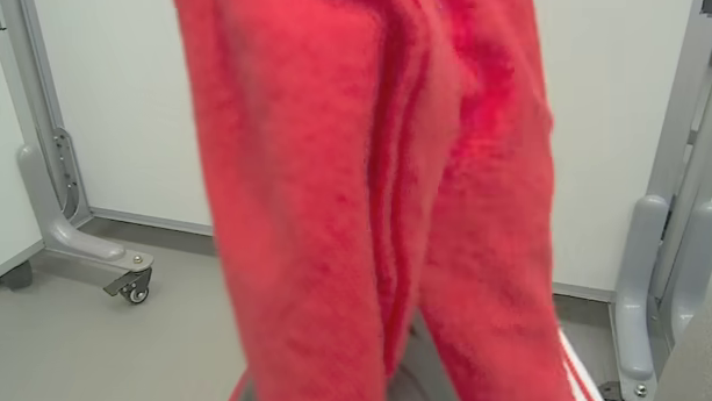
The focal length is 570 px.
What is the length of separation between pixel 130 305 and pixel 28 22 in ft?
1.622

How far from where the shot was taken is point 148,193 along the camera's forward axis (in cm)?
101.4

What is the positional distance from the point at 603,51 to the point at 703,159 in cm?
18.4

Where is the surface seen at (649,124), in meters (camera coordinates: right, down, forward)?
(0.364, -0.093, 0.723)

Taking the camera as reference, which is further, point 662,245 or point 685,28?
point 662,245

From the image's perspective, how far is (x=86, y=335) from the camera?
87.1cm

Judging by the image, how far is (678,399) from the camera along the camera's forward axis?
1.578ft

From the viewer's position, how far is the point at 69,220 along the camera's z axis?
103.6 centimetres

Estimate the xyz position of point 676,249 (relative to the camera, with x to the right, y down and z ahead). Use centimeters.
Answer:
(42.2, 6.5, 76.9)

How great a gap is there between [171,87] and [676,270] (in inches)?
30.84

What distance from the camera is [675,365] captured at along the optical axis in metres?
0.517

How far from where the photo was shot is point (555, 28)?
706mm

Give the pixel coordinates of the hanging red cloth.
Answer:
[374,133]

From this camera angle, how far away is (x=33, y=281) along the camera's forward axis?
3.278ft

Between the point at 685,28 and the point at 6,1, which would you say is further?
the point at 6,1

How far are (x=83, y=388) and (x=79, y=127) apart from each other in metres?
0.464

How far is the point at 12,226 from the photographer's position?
894mm
